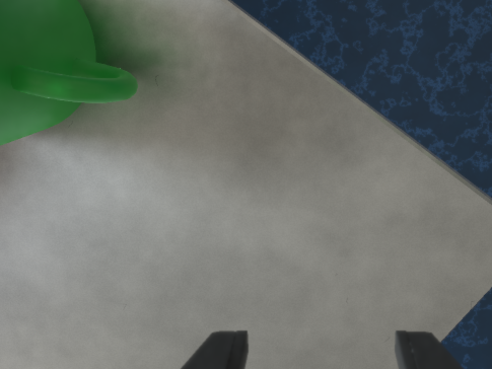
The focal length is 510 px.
How far must I translate sideways so my jaws align with the mug? No need to be exact.
Answer:
left by 117 mm
left or right to line up w/ point (205, 71)?
Answer:
left
how far r the fingers from point (433, 166)
No need to be exact.
Answer:
190 mm
